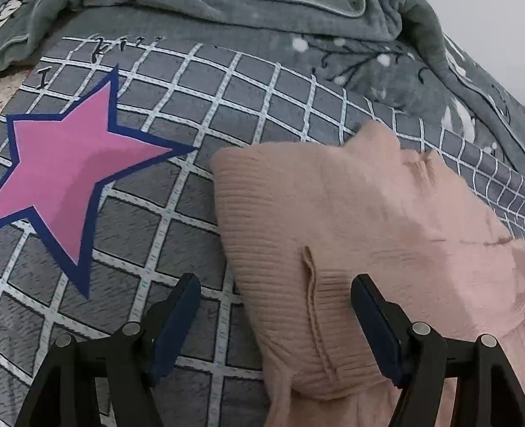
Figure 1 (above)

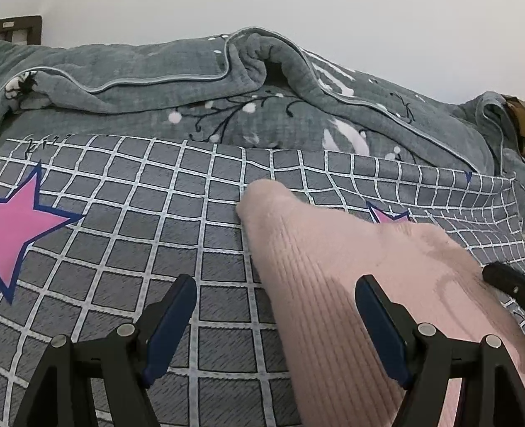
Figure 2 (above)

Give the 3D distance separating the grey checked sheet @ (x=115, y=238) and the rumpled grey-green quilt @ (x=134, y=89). Roughly 9.1 in.
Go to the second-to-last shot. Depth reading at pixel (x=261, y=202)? Roughly 5.3 in.
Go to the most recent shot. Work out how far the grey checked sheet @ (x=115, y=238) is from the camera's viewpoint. Roughly 8.1 in.
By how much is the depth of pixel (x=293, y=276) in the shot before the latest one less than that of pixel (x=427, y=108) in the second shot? 14.3 in.
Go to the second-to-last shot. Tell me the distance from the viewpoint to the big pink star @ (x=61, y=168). Roughly 5.1 in.
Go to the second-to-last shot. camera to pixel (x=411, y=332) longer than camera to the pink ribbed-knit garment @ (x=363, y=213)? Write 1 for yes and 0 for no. 0
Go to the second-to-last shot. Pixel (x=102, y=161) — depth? Roughly 5.6 in.
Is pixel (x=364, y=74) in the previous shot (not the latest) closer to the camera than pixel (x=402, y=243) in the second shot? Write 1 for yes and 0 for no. 0
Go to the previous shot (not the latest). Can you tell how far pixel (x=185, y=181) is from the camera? Roughly 6.2 in.
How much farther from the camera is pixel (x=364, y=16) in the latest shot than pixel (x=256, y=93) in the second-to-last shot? 13.4 in.
